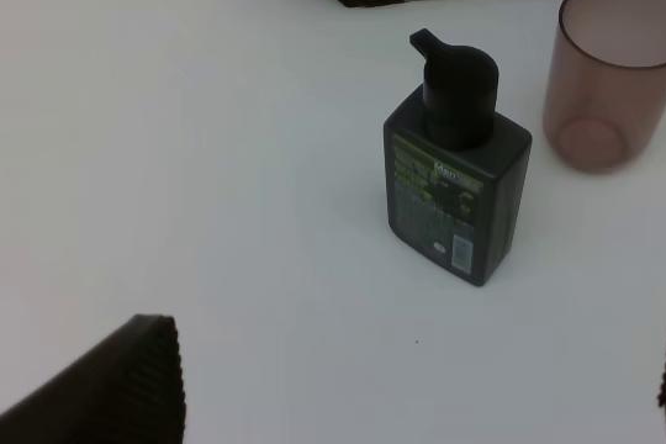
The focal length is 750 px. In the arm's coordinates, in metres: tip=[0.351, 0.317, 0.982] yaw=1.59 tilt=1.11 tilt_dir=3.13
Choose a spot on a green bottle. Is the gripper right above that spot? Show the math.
Green bottle: pixel (456, 178)
Where the gripper would land: below the image
Gap right in the image ≈ 0.032 m
Gap up in the image ≈ 0.147 m
Image right, in the arm's axes = (cos(yaw), sin(yaw)) = (cos(1.59), sin(1.59)) = (-0.019, 1.000)
Image up, in the arm's axes = (-sin(yaw), cos(yaw)) = (-1.000, -0.019)
Move = gap right × image right + gap up × image up = 0.032 × (-0.019, 1.000) + 0.147 × (-1.000, -0.019) = (-0.148, 0.029) m
New position = tip + move = (0.351, 0.317) + (-0.148, 0.029) = (0.203, 0.346) m
Length of the move = √((-0.148)² + 0.029²) = 0.151 m
Lined up (within 0.02 m)? 0.151 ≥ 0.02, so no
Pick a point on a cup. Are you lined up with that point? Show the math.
Cup: pixel (617, 74)
Where the gripper would land: below the image
Gap right in the image ≈ 0.111 m
Gap up in the image ≈ 0.205 m
Image right, in the arm's axes = (cos(yaw), sin(yaw)) = (cos(1.59), sin(1.59)) = (-0.019, 1.000)
Image up, in the arm's axes = (-sin(yaw), cos(yaw)) = (-1.000, -0.019)
Move = gap right × image right + gap up × image up = 0.111 × (-0.019, 1.000) + 0.205 × (-1.000, -0.019) = (-0.207, 0.107) m
New position = tip + move = (0.351, 0.317) + (-0.207, 0.107) = (0.144, 0.424) m
Length of the move = √((-0.207)² + 0.107²) = 0.233 m
Lined up (within 0.02 m)? 0.233 ≥ 0.02, so no
